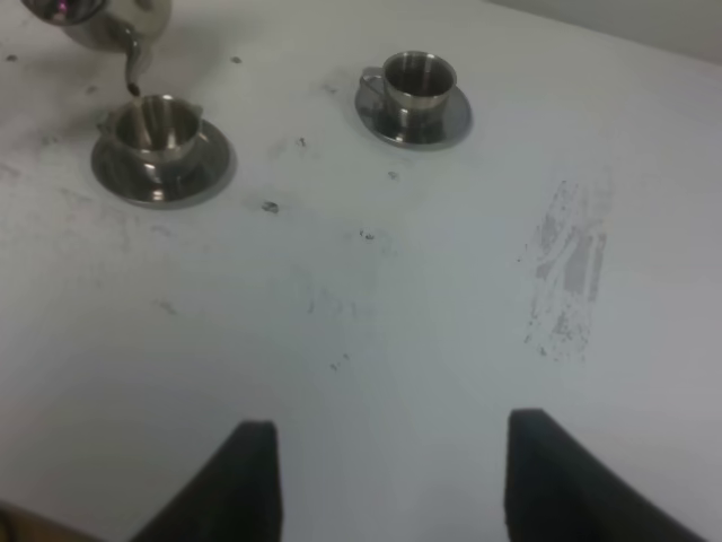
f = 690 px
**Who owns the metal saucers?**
I can't tell from the photo who owns them.

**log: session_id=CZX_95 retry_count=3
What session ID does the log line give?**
CZX_95

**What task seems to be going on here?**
Something seems to be getting poured from a shiny metal pot into a cup.

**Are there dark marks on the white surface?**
Yes, there are several.

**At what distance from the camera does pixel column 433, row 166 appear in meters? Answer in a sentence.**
From the lens, pixel column 433, row 166 is about 0.523 meters away.

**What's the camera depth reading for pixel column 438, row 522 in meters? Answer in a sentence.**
Relative to the camera, pixel column 438, row 522 sits at a depth of 0.356 meters.

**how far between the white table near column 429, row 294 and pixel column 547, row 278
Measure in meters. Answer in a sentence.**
A straight line from the white table near column 429, row 294 to pixel column 547, row 278 would be 0.084 meters long.

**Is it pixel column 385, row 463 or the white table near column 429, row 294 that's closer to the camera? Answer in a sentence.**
Of pixel column 385, row 463 and the white table near column 429, row 294, the camera is closer to pixel column 385, row 463.

